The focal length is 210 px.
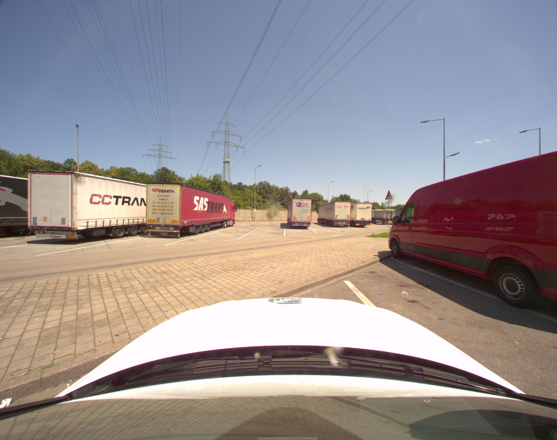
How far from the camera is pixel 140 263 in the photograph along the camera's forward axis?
7.00 metres

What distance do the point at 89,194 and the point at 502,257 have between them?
17.7m

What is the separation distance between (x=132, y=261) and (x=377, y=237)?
45.1 feet

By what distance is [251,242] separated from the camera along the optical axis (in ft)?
43.3

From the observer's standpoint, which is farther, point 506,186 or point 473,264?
point 473,264

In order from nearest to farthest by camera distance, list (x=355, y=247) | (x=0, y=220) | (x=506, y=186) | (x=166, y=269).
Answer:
(x=506, y=186)
(x=166, y=269)
(x=355, y=247)
(x=0, y=220)

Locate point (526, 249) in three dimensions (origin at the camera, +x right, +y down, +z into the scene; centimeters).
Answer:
(393, 50, 336)

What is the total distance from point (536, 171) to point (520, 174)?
10.0 inches

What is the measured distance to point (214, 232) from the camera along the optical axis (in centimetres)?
2056

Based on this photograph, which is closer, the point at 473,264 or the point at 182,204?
the point at 473,264

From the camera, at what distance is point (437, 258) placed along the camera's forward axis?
560cm

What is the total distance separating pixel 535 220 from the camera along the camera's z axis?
3.27 meters

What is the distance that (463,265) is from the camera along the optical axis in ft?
15.3

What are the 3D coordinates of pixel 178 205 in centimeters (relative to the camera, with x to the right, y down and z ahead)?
(-749, -97, 1499)

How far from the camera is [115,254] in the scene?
30.4 feet

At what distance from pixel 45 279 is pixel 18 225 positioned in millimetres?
14712

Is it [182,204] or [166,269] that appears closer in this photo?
[166,269]

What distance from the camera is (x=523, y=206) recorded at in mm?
3455

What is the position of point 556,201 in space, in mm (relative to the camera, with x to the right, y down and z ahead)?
(3977, -251, 3027)

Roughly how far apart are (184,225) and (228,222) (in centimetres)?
1173

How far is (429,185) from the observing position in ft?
20.1

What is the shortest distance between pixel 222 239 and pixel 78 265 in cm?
890

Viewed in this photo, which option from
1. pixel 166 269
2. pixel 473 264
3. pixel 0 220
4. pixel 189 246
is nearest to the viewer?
pixel 473 264
